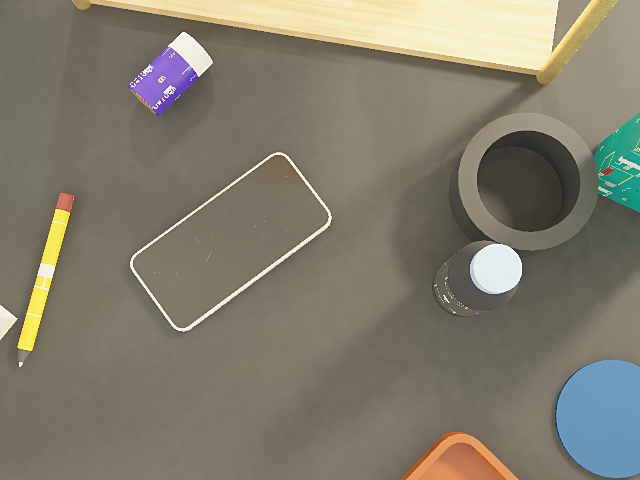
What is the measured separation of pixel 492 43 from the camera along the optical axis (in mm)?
682

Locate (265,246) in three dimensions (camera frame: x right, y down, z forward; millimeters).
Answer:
(-42, 5, 663)

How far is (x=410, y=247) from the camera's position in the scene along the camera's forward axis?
0.671 meters

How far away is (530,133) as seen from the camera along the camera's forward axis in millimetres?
642

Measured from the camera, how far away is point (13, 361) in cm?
65.9

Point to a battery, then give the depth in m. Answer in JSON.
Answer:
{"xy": [170, 74], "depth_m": 0.658}

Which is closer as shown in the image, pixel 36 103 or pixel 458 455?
pixel 458 455

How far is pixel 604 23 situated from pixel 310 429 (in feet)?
1.314

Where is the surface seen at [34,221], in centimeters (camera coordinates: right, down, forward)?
(-22.4, -1.5, 67.4)

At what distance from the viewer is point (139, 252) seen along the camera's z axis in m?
0.663

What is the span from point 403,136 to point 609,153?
156mm

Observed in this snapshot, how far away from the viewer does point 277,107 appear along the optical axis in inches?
27.04

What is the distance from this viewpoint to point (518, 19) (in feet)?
2.245

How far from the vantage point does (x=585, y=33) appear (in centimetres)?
58.2

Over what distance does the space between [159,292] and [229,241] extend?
6.6 centimetres

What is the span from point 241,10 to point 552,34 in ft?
0.815
